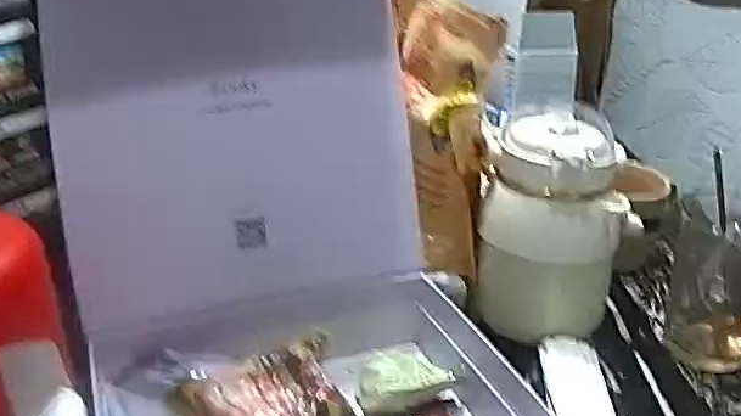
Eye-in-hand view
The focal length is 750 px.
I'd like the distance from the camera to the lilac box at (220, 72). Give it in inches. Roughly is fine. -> 17 in
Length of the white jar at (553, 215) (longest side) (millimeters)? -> 163 mm
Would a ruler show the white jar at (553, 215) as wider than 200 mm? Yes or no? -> no
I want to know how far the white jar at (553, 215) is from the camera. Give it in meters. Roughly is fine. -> 0.46 m
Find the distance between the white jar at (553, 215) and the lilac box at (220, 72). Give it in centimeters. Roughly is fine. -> 22 cm
